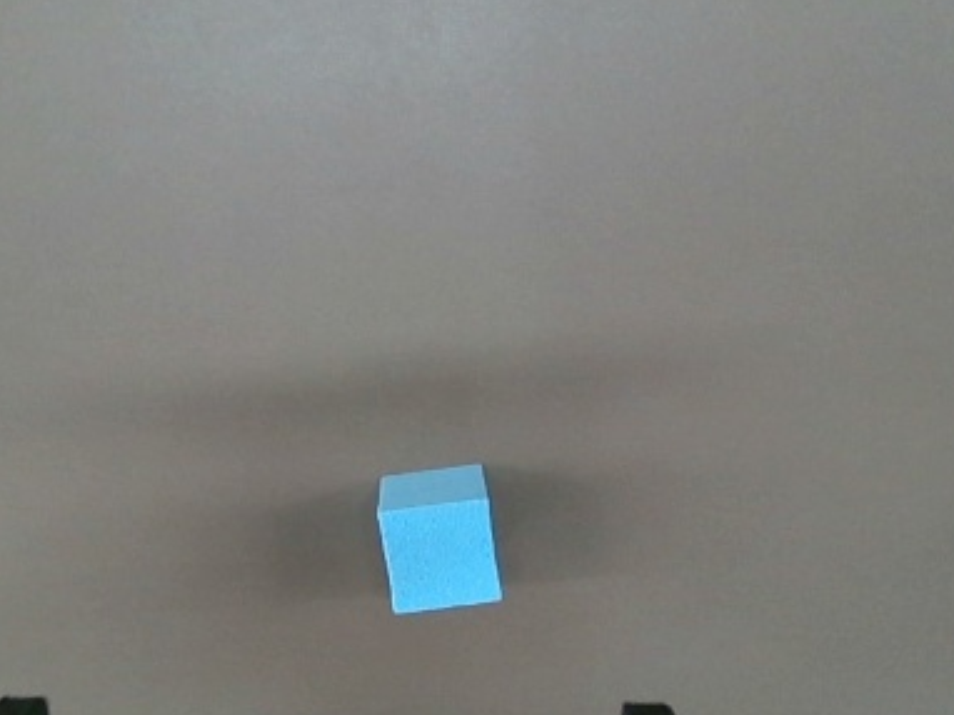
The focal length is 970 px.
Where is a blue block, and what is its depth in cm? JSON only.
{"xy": [433, 513], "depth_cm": 50.2}
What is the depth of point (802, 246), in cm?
54.0
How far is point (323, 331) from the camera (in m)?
0.550
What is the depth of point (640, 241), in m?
0.539
